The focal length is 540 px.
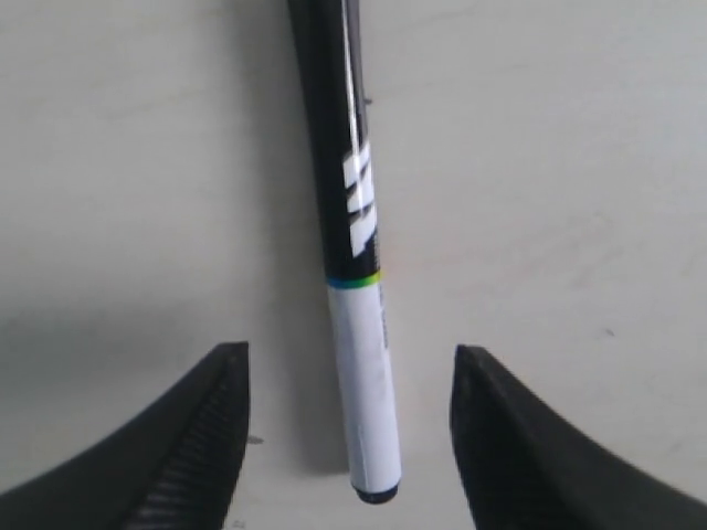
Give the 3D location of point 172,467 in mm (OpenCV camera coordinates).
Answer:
(-23, 30, 72)

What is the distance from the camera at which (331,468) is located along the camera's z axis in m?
0.171

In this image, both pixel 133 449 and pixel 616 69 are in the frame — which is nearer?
pixel 133 449

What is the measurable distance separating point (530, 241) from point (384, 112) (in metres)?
0.055

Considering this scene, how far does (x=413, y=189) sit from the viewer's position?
14.6 cm

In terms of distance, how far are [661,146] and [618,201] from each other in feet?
0.059

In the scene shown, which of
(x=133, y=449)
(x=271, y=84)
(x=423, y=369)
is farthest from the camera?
(x=423, y=369)

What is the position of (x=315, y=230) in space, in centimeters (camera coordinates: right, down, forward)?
(-1.0, -0.3, 14.7)

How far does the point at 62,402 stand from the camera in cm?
15.5

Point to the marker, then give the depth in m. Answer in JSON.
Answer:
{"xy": [362, 364], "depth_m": 0.145}

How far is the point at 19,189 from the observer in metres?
0.137

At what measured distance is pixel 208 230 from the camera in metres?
0.144

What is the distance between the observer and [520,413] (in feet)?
0.288

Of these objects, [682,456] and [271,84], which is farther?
[682,456]

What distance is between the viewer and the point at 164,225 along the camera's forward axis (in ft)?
0.469

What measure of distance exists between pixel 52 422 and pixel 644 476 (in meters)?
0.152

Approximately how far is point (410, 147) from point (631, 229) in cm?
6.8

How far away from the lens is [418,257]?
0.152 meters
